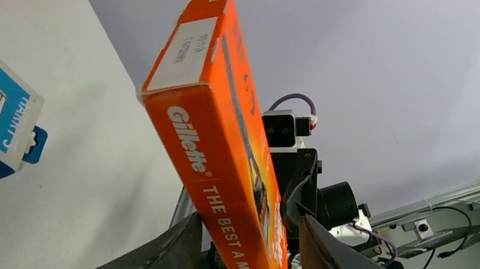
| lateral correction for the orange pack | Left. |
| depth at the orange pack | 10 centimetres. |
